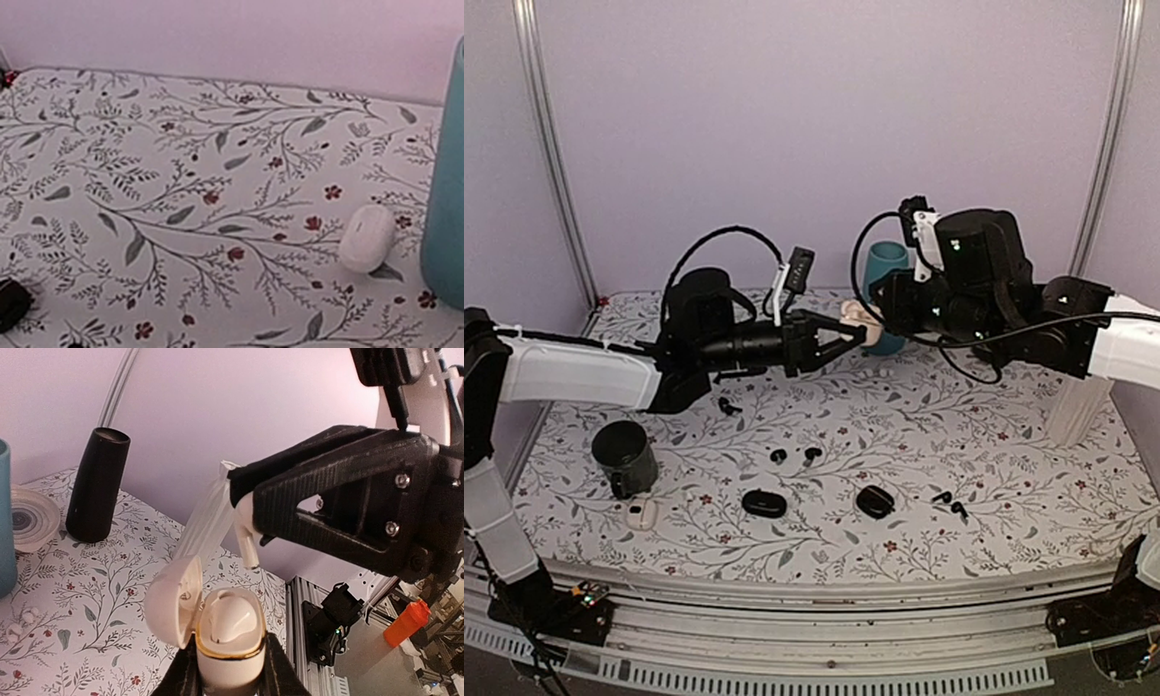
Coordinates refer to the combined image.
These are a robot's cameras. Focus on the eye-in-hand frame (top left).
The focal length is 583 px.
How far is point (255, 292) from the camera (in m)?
0.48
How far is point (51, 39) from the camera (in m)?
0.77
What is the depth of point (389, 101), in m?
0.59
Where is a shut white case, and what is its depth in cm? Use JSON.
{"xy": [365, 238], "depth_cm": 46.0}
